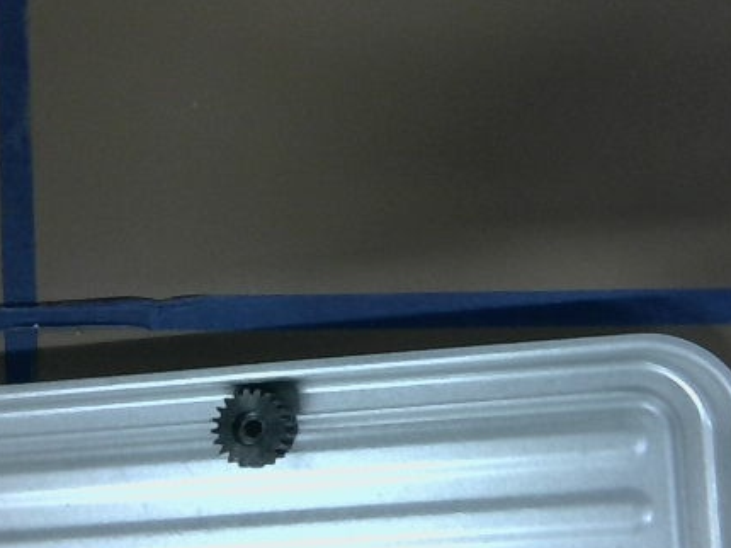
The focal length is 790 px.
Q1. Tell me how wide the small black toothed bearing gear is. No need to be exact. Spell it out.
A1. Two centimetres.

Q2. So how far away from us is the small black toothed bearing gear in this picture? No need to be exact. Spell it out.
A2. Twenty-two centimetres.

